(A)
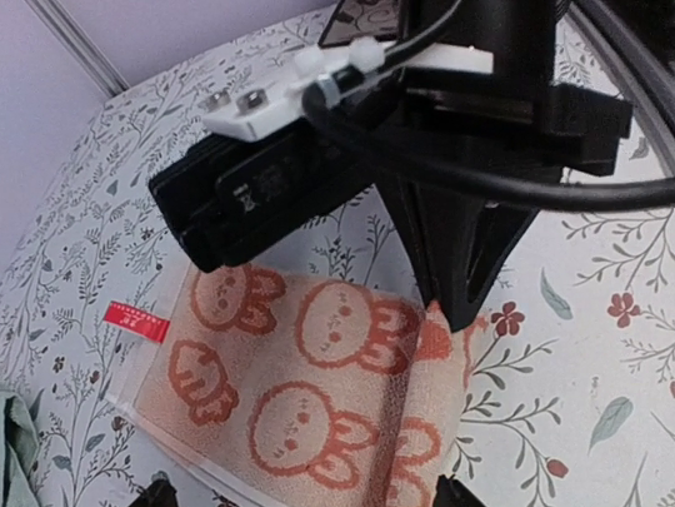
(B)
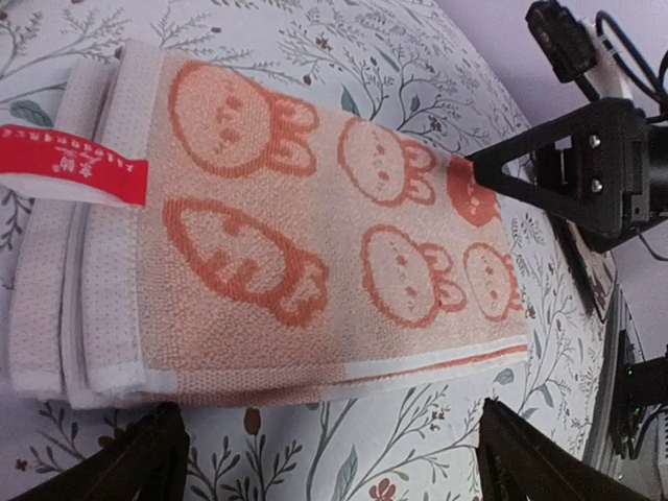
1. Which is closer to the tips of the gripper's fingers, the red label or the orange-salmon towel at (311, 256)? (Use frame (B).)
the orange-salmon towel
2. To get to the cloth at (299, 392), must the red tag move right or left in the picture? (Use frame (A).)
right
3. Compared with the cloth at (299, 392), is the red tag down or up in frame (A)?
up
